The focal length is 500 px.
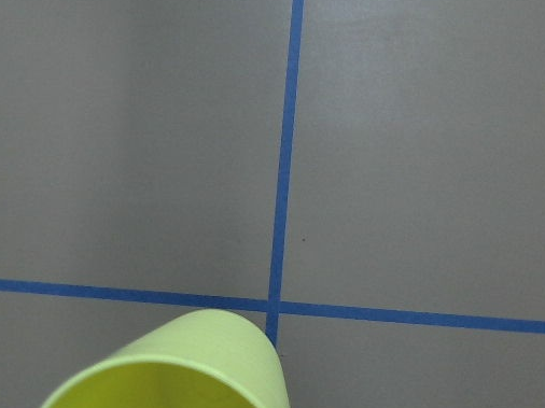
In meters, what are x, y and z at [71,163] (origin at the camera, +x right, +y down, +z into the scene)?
(-0.176, -0.036, 0.425)

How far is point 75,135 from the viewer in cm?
42.8

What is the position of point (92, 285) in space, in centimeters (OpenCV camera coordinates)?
(-15.2, 6.9, 41.7)

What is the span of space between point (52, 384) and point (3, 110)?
24.1 cm

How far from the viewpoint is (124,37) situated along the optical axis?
436mm

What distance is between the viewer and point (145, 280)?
16.44 inches

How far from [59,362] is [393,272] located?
287 millimetres

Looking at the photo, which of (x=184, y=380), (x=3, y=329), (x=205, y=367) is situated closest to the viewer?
(x=205, y=367)

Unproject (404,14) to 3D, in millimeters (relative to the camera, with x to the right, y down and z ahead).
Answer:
(117, -169, 440)

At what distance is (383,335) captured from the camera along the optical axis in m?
0.416

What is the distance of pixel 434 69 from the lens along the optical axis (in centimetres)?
43.6

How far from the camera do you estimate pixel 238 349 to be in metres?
0.164

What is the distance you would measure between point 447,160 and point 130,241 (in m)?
0.278

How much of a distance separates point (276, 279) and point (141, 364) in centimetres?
23.6

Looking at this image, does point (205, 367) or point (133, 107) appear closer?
point (205, 367)

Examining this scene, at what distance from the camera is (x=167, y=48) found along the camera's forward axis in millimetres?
436

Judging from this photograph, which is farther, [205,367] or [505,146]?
[505,146]

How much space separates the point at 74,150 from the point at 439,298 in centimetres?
33.5

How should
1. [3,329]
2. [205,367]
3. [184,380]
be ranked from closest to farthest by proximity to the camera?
[205,367]
[184,380]
[3,329]

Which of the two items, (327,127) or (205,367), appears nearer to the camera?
(205,367)

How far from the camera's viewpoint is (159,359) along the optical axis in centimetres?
14.2

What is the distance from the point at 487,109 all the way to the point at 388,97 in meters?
0.085

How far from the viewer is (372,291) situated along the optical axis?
419mm
